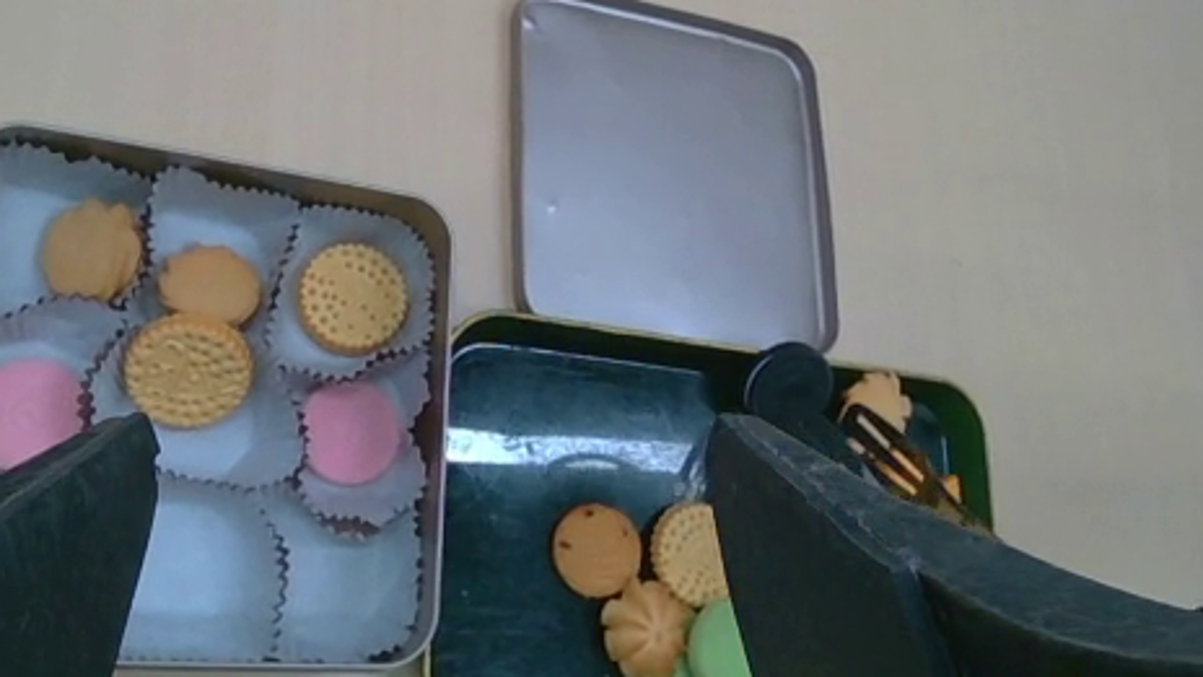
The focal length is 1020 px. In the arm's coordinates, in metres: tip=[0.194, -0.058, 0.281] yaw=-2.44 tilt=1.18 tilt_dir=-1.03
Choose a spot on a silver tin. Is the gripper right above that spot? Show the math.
Silver tin: at (195, 169)
Spot straight below the gripper: (207, 535)
Gap right in the image ≈ -0.016 m
Gap up in the image ≈ 0.136 m
Image right, in the arm's axes = (cos(yaw), sin(yaw)) = (cos(-2.44), sin(-2.44)) = (-0.764, -0.645)
Image up, in the arm's axes = (-sin(yaw), cos(yaw)) = (0.645, -0.764)
Move = gap right · image right + gap up · image up = -0.016 · (-0.764, -0.645) + 0.136 · (0.645, -0.764) = (0.100, -0.094) m
Goal = tip + move = (0.194, -0.058) + (0.100, -0.094) = (0.294, -0.152) m
Distance to move = √(0.100² + (-0.094)²) = 0.137 m
Lined up (within 0.02 m)? 0.137 ≥ 0.02, so no
